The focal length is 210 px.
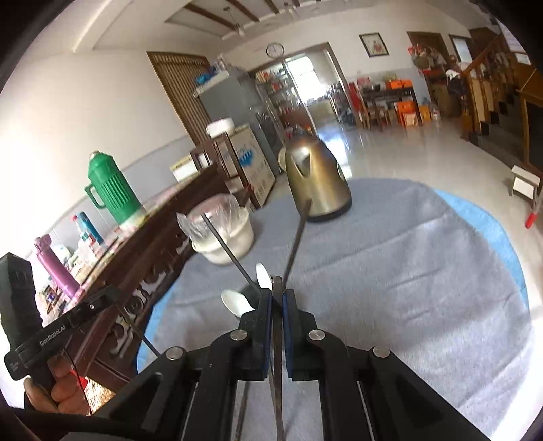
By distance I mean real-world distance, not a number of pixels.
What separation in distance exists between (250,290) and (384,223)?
32.8 centimetres

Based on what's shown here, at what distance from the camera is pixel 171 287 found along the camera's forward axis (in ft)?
1.913

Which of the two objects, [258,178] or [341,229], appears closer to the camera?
[341,229]

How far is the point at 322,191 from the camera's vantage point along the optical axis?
0.479 metres

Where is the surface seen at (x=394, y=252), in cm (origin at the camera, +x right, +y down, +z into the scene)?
(22.8, 2.4, 35.0)

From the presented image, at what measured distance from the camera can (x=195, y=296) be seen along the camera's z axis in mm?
499

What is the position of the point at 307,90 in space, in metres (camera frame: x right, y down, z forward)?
(0.709, -3.231, 3.619)

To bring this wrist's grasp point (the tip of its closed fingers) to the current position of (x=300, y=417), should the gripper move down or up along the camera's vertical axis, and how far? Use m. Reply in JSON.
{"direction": "down", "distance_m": 0.198}

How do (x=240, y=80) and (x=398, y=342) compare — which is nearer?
(x=398, y=342)

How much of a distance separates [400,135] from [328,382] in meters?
3.569

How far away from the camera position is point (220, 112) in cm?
244.5

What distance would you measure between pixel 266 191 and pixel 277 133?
4.639ft

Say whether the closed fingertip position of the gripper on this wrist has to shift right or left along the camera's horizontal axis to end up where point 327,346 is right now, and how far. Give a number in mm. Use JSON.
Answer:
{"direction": "right", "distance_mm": 19}

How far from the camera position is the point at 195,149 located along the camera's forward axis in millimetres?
1519

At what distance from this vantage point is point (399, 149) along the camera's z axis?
215.3 centimetres

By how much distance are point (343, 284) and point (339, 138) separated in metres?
3.786

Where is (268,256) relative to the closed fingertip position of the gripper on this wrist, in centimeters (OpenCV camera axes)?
(-1.6, 0.5, 37.7)

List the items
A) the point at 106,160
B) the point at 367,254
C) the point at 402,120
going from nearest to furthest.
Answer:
the point at 367,254
the point at 106,160
the point at 402,120

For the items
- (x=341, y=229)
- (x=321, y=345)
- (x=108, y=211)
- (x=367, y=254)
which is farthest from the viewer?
(x=108, y=211)

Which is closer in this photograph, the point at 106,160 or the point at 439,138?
the point at 106,160

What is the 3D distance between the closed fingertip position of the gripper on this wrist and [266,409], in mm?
226

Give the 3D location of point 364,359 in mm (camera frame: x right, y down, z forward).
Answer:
(36, 48, 68)

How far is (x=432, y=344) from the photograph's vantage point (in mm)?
194

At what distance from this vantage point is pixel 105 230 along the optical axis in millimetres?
1151

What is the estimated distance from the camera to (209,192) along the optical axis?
0.864 metres

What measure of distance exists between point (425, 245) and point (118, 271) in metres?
0.727

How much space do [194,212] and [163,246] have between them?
199mm
